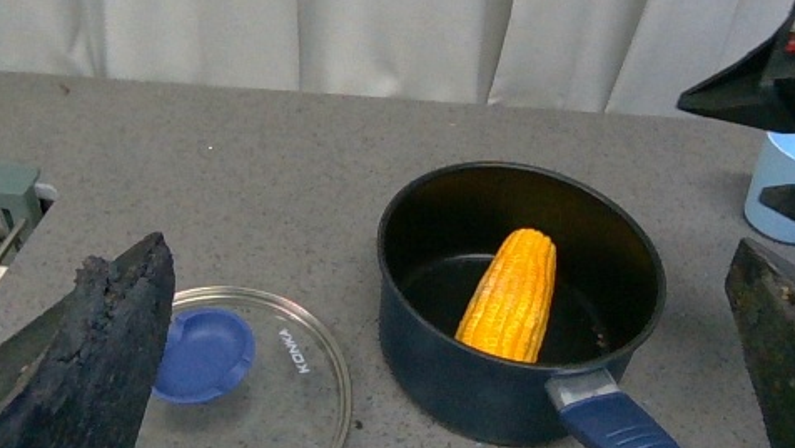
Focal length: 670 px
the pot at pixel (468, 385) offset from fingertips: 1.4 inches right, 8.8 inches down, 6.3 inches forward.
